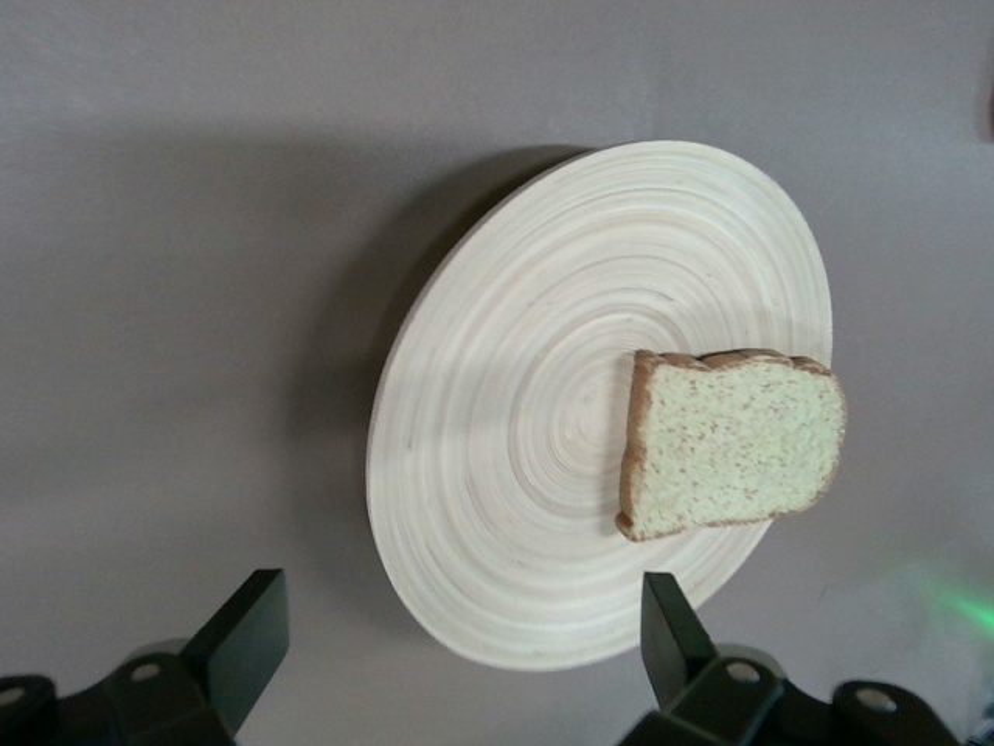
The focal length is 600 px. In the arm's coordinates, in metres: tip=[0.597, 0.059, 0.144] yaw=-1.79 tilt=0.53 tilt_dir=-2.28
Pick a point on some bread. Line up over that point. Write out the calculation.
Bread: pixel (736, 431)
Where the gripper would land: (336, 421)
Gap right in the picture: about 0.231 m
Gap up in the picture: about -0.040 m
Picture right, in the arm's axes = (cos(yaw), sin(yaw)) = (cos(-1.79), sin(-1.79)) = (-0.217, -0.976)
Picture up, in the arm's axes = (-sin(yaw), cos(yaw)) = (0.976, -0.217)
Move = gap right * picture right + gap up * picture up = 0.231 * (-0.217, -0.976) + (-0.040) * (0.976, -0.217) = (-0.089, -0.217) m
New position = tip + move = (0.597, 0.059) + (-0.089, -0.217) = (0.508, -0.158) m
Distance to move = sqrt((-0.089)^2 + (-0.217)^2) = 0.235 m
Already lined up (within 0.02 m)? 0.235 >= 0.02, so no
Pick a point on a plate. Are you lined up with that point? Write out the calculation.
Plate: pixel (668, 247)
Where the gripper would land: (336, 421)
Gap right in the picture: about 0.180 m
Gap up in the picture: about 0.073 m
Picture right, in the arm's axes = (cos(yaw), sin(yaw)) = (cos(-1.79), sin(-1.79)) = (-0.217, -0.976)
Picture up, in the arm's axes = (-sin(yaw), cos(yaw)) = (0.976, -0.217)
Move = gap right * picture right + gap up * picture up = 0.180 * (-0.217, -0.976) + 0.073 * (0.976, -0.217) = (0.032, -0.192) m
New position = tip + move = (0.597, 0.059) + (0.032, -0.192) = (0.629, -0.133) m
Distance to move = sqrt(0.032^2 + (-0.192)^2) = 0.195 m
Lined up (within 0.02 m)? 0.195 >= 0.02, so no
